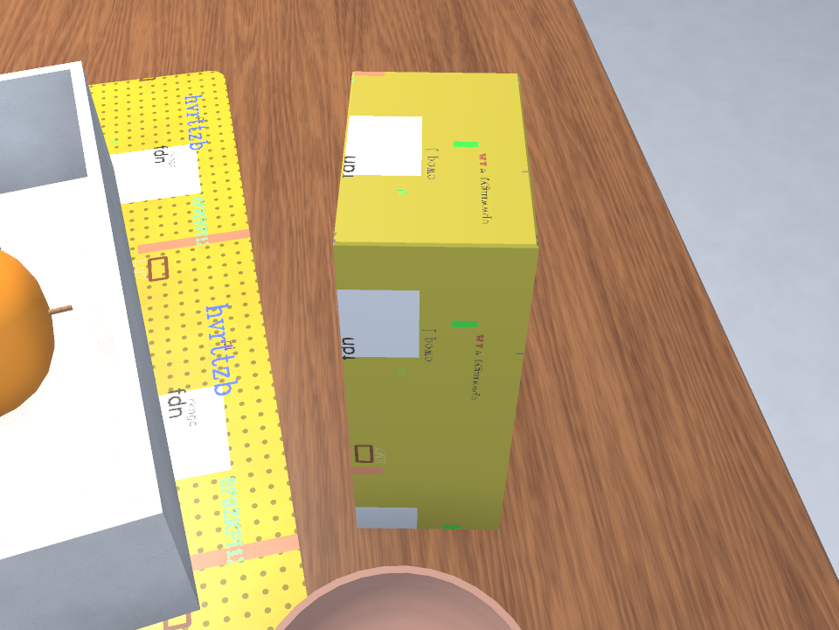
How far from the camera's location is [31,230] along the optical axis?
510mm

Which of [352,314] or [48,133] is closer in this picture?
[352,314]

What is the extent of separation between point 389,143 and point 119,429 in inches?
8.16

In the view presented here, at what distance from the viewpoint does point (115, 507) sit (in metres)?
0.389

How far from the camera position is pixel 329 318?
47.0 cm

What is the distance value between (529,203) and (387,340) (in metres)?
0.065

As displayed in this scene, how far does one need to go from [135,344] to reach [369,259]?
0.481 feet

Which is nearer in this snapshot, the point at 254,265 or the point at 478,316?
the point at 478,316

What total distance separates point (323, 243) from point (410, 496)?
189 millimetres

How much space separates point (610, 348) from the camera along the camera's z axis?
0.458m

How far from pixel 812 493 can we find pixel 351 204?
1.100 metres

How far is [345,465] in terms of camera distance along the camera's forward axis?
16.10 inches

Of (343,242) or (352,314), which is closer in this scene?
(343,242)

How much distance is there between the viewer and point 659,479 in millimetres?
405

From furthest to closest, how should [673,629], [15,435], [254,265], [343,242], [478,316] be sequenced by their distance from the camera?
[254,265]
[15,435]
[673,629]
[478,316]
[343,242]

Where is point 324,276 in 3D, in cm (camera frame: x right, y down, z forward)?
(-5.2, -2.1, 49.2)

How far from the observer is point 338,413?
1.406 feet

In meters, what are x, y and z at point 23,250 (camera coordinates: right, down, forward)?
(-0.220, -0.036, 0.498)

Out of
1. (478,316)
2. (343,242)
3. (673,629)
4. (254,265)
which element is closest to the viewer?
(343,242)

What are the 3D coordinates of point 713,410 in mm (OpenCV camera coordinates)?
(141, 46, 431)

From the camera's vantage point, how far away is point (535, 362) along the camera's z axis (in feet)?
1.479

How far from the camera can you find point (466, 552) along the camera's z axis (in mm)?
380

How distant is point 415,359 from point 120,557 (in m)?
0.126
